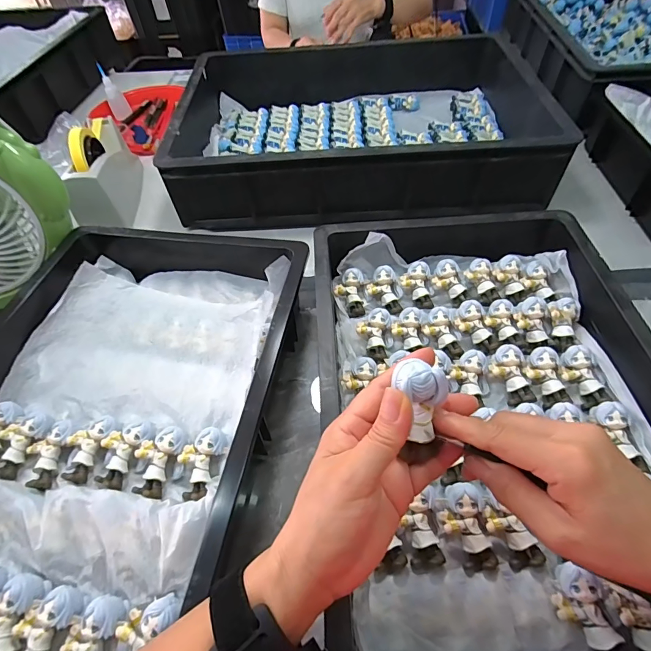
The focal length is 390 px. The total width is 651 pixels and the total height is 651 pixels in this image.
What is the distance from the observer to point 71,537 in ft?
1.06

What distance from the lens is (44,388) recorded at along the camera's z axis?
1.381ft

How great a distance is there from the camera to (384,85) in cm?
80.0

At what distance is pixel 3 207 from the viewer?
45.5 cm

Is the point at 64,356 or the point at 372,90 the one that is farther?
the point at 372,90

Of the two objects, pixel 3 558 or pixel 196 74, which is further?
pixel 196 74

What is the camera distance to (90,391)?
1.356 feet

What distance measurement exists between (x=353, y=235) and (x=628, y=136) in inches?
17.89

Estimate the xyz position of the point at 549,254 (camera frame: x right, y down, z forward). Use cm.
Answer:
(27.0, -8.5, 47.1)

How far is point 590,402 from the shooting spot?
15.30 inches

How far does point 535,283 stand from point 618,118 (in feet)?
1.15

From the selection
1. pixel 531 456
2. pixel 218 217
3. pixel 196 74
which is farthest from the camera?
pixel 196 74

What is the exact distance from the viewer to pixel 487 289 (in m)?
0.47

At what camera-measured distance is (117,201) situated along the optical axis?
61.3 cm

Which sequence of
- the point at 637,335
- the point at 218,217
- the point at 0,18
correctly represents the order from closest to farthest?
the point at 637,335
the point at 218,217
the point at 0,18

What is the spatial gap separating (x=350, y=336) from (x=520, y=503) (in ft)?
0.85

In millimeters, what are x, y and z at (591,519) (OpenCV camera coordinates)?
(132, 97, 194)

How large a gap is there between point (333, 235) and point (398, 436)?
0.31 meters

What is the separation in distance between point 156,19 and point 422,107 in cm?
194.6

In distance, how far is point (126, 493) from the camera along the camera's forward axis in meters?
0.33

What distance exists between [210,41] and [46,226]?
204.7 centimetres

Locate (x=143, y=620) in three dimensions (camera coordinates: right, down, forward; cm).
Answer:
(-13.0, 21.0, 27.8)

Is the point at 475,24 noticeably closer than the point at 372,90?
No
